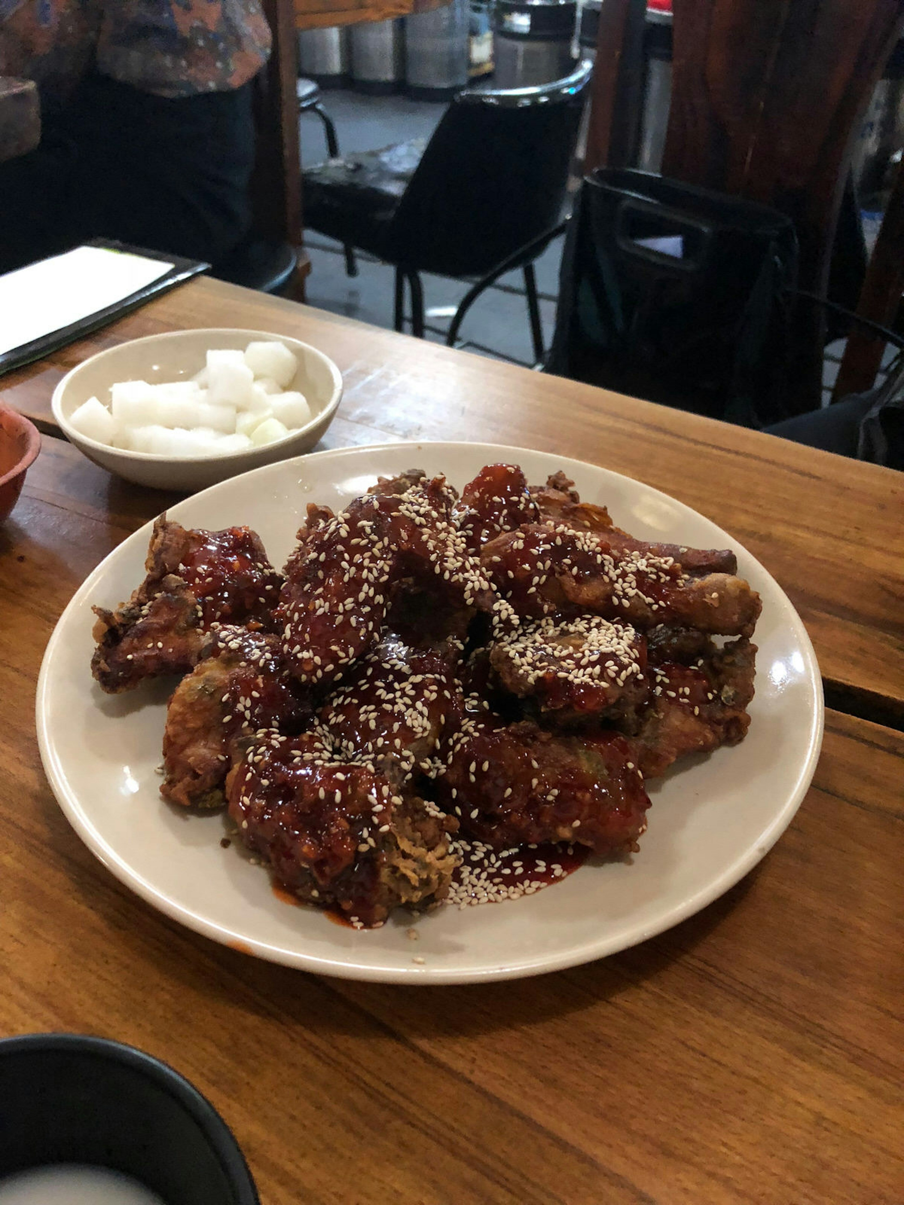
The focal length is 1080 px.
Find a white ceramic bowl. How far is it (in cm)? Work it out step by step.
Position in the image: (183, 367)
Endpoints: (53, 407), (340, 398)
Size in pixels = √((340 - 53)² + (407 - 398)²) = 287 px
Actual size ≈ 14.7 cm
Depth = focal length · actual size / size in pixels = 1080 · 14.7 / 287 = 55.3 cm
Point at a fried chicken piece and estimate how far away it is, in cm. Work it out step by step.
Position in the image: (611, 583)
Endpoints: (481, 557), (758, 612)
Size in pixels = √((758 - 481)² + (612 - 557)²) = 282 px
Actual size ≈ 10.5 cm
Depth = focal length · actual size / size in pixels = 1080 · 10.5 / 282 = 40.2 cm
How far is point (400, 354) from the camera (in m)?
0.646
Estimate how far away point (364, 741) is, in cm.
35.6
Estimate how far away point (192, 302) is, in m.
0.692
